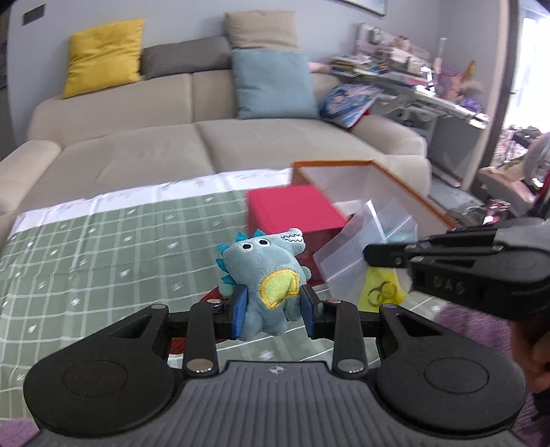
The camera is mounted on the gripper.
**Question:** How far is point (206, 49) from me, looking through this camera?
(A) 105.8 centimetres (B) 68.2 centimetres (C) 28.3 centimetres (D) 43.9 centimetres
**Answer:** (A) 105.8 centimetres

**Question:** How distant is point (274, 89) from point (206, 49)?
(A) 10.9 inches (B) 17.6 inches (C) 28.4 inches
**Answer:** (B) 17.6 inches

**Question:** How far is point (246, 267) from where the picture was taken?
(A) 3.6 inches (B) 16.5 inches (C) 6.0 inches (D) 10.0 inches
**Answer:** (C) 6.0 inches

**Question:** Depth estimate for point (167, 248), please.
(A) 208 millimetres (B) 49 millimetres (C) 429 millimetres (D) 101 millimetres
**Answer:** (C) 429 millimetres

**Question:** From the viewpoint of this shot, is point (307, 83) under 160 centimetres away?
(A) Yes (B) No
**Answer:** (A) Yes

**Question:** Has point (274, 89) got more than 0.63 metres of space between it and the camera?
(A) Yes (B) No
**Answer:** (A) Yes

